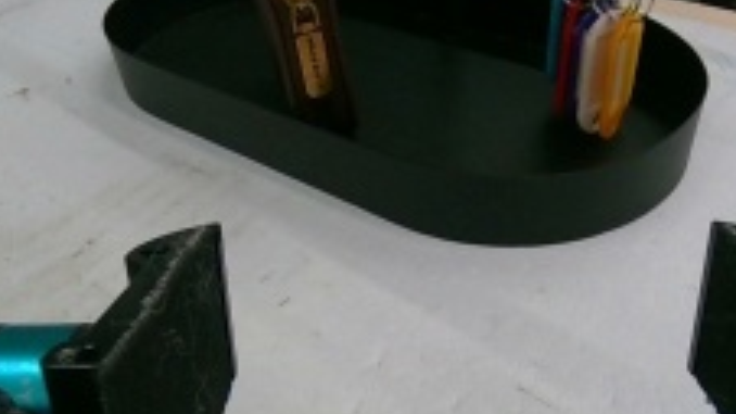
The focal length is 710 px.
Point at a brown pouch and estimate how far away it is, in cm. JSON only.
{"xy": [317, 63], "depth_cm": 27.8}
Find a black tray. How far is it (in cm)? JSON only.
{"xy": [477, 197], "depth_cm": 23.7}
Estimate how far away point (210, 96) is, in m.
0.288
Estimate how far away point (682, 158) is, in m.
0.259
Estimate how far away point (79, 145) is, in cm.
31.6
